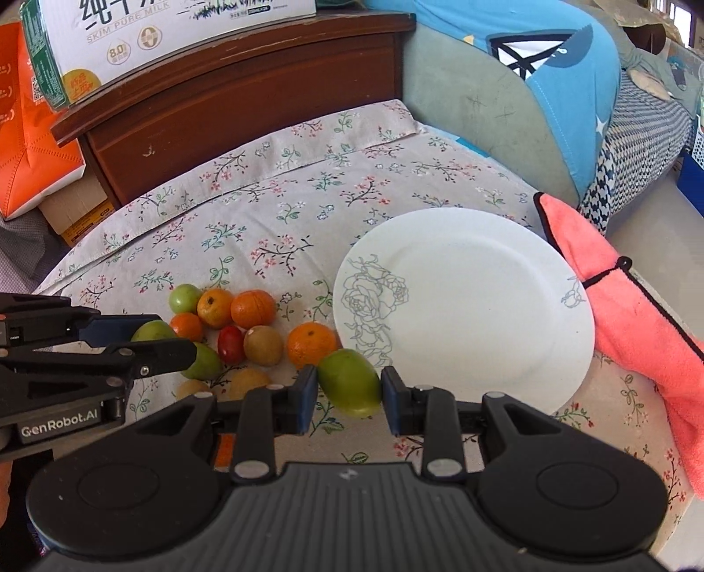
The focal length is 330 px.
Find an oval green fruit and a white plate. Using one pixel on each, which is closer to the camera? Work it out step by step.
Oval green fruit: at (350, 382), depth ≈ 13.4 cm
White plate: at (458, 298), depth ≈ 24.3 cm
Compare the depths: 13.4 < 24.3
Closer to the camera: oval green fruit
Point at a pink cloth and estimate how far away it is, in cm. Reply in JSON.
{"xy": [624, 318], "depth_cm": 19.5}
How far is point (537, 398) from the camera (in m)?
0.179
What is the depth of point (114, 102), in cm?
23.6
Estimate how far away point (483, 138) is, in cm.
38.6
